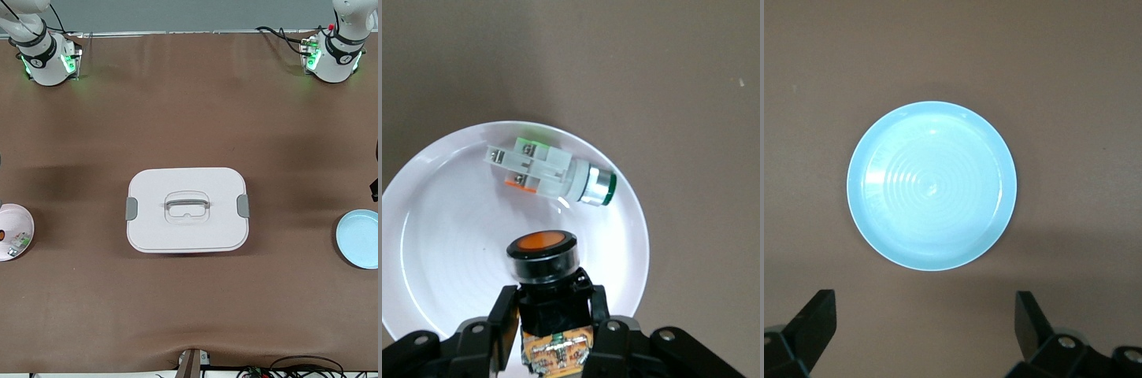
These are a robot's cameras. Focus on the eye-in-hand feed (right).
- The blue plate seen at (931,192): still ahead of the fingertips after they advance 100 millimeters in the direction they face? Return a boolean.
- true
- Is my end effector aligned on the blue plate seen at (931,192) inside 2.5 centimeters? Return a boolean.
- false
